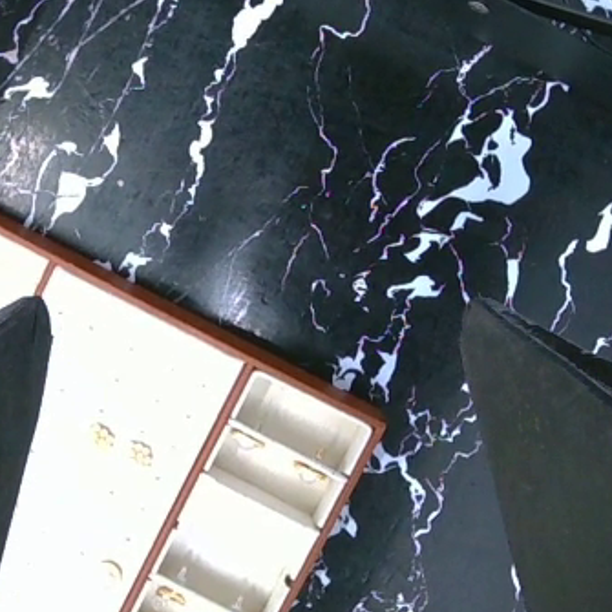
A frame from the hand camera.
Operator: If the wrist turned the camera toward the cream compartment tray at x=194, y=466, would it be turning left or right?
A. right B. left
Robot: B
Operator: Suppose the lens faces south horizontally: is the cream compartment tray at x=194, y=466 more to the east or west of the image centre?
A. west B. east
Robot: B
